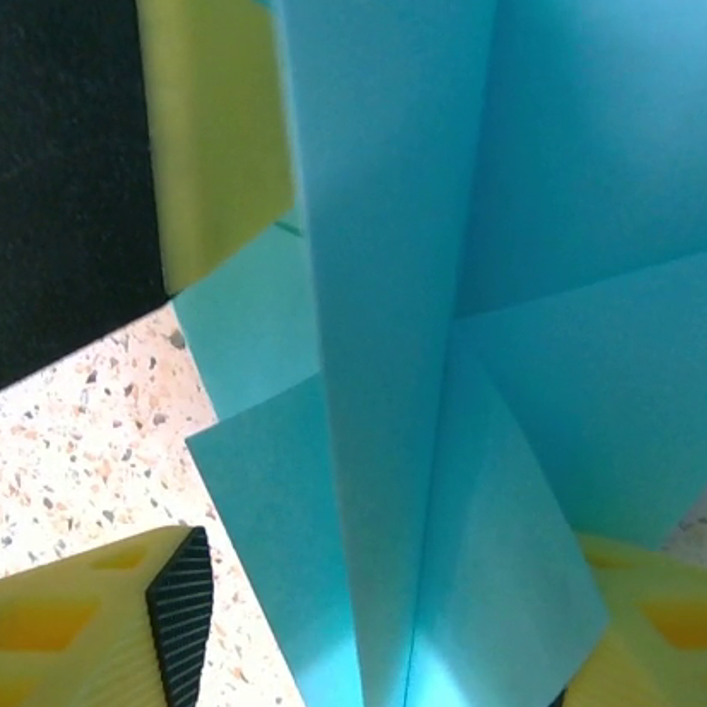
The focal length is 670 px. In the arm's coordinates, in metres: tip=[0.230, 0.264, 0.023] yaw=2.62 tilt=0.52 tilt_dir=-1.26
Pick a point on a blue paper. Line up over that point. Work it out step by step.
Blue paper: at (274, 502)
Going straight down, the gripper lands at: (361, 560)
Offset right in the picture ≈ -0.009 m
Offset up in the picture ≈ 0.010 m
Picture right, in the arm's axes = (cos(yaw), sin(yaw)) = (cos(2.62), sin(2.62)) = (-0.867, 0.498)
Picture up, in the arm's axes = (-sin(yaw), cos(yaw)) = (-0.498, -0.867)
Move = offset right * picture right + offset up * picture up = -0.009 * (-0.867, 0.498) + 0.010 * (-0.498, -0.867) = (0.003, -0.013) m
Goal = tip + move = (0.230, 0.264) + (0.003, -0.013) = (0.233, 0.251) m
Distance to move = sqrt(0.003^2 + (-0.013)^2) = 0.013 m
Lined up to begin with (within 0.02 m)? 0.013 < 0.02, so yes
